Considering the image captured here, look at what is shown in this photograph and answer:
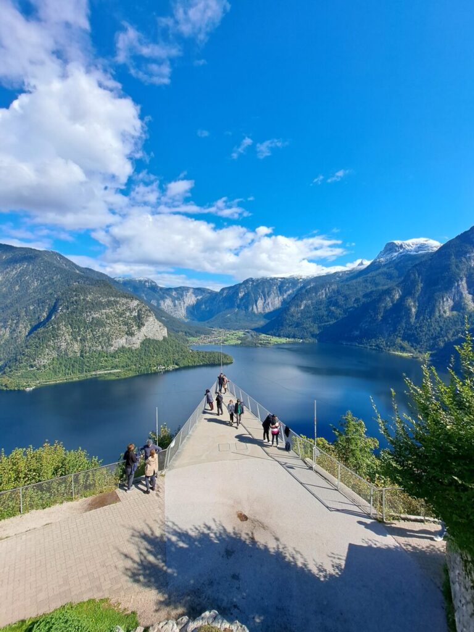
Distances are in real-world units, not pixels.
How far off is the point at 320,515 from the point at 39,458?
52.7 feet

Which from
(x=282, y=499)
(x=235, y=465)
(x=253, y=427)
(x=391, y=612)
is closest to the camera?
(x=391, y=612)

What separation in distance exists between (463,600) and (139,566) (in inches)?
255

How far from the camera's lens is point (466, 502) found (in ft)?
15.5

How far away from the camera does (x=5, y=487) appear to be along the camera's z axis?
12719mm

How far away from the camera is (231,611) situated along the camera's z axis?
5832 millimetres

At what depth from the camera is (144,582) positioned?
255 inches

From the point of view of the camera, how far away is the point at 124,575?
6652 millimetres

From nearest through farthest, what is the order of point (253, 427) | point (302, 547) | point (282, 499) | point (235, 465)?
1. point (302, 547)
2. point (282, 499)
3. point (235, 465)
4. point (253, 427)

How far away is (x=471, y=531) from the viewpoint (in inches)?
185

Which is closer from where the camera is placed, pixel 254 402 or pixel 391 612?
pixel 391 612

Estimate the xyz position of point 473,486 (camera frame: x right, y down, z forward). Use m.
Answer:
(3.65, 2.63, 4.59)

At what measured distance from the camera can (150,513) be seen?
8.79 m

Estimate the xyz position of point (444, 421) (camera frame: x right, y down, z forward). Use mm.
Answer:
(4092, 2086, 5848)

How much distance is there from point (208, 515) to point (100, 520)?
10.1 ft

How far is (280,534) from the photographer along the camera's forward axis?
312 inches

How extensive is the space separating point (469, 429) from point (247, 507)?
6.64m

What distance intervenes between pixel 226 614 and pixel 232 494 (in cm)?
392

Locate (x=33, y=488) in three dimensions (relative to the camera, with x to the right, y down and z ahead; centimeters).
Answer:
(-632, 536, 922)

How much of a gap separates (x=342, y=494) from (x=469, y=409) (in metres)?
5.80

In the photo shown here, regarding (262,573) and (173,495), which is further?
(173,495)

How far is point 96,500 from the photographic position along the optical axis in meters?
9.52
